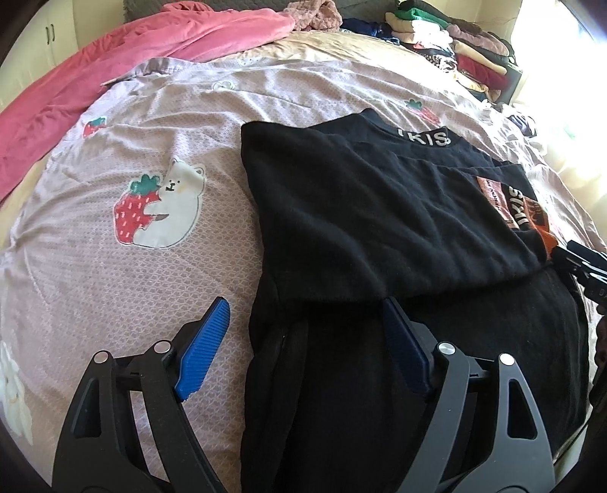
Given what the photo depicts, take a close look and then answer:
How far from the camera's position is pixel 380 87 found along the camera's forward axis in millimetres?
316

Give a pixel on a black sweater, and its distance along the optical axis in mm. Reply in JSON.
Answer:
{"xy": [379, 220], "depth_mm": 139}

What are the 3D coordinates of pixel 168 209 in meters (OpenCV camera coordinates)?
(-0.104, -0.025, 0.158)

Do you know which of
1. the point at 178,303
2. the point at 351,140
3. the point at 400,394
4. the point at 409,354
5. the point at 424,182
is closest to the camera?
the point at 409,354

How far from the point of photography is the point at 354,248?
12.3cm

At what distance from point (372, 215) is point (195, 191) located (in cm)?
13.3

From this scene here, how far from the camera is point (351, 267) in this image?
0.117m

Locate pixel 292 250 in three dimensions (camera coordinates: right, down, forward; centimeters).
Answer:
(-0.6, 0.5, 12.7)

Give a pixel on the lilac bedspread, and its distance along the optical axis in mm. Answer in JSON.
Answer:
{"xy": [132, 273], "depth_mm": 128}

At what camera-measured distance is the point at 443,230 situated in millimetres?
144

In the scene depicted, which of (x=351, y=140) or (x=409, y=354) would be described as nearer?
(x=409, y=354)

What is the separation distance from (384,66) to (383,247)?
70.2cm

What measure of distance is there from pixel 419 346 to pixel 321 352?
0.054 meters

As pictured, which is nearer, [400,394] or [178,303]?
[400,394]

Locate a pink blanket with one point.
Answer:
(113, 72)

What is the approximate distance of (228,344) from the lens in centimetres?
11.4

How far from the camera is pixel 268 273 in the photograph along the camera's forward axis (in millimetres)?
124

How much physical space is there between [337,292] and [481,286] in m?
0.111

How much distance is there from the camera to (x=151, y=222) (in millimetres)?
151

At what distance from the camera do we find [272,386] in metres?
0.093
